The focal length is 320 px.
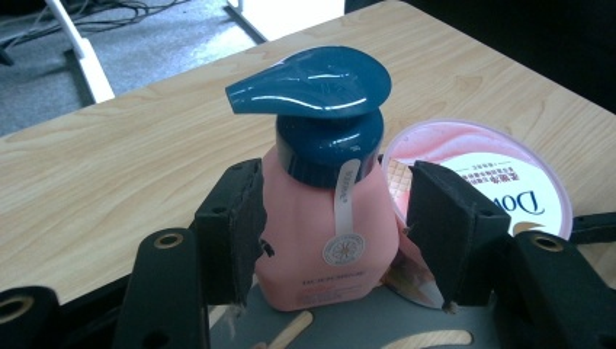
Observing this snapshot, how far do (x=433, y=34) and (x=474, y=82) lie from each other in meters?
0.10

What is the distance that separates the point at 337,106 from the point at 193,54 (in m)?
1.47

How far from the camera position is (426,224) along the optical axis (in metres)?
0.09

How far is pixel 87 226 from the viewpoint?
0.734 ft

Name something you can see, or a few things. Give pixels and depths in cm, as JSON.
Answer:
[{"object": "Dove lid", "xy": [480, 166], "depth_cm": 17.2}, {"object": "pink pump bottle", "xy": [313, 144], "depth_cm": 9.8}]

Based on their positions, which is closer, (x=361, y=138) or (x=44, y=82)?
(x=361, y=138)

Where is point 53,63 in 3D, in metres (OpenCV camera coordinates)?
(-1.078, -0.471, 1.321)

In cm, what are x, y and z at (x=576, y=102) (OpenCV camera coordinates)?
(27.6, -7.5, 32.2)

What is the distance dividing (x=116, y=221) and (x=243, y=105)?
192mm

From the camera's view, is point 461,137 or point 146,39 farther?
point 146,39

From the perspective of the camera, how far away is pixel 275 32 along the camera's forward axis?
1471 millimetres

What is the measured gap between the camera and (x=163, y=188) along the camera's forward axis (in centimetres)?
24.5

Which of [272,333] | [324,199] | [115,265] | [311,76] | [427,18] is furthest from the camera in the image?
[427,18]

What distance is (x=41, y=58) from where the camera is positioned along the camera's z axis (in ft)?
4.39

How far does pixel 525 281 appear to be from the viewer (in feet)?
0.20

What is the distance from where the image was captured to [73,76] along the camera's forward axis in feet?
4.17

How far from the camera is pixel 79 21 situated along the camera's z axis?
1.51 m

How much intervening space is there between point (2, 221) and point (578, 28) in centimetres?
128.9
